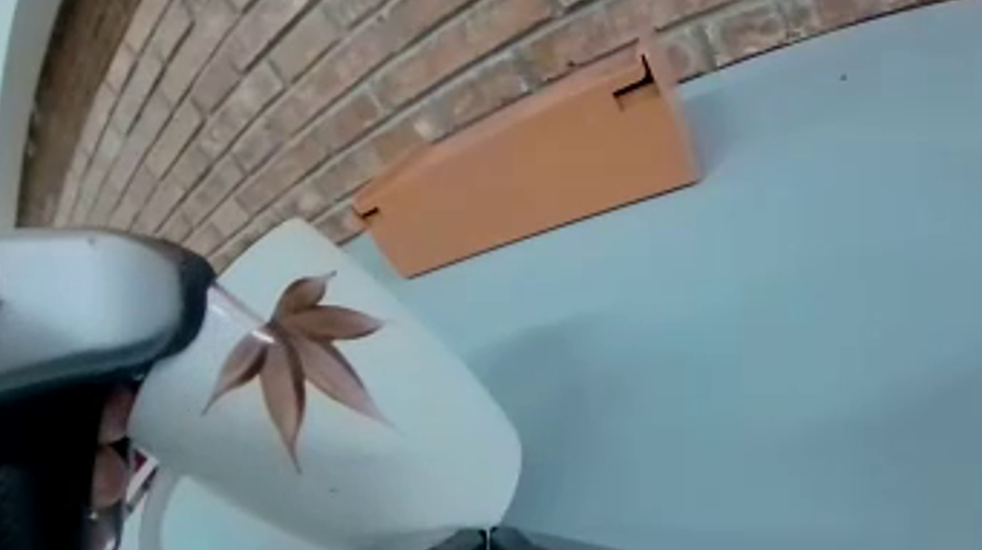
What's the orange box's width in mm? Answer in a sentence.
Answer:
It's about 80 millimeters across.
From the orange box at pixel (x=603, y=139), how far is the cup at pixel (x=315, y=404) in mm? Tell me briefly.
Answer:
Looks like 208 millimeters.
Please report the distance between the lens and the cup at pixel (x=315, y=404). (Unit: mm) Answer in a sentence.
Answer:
The depth is 105 millimeters.
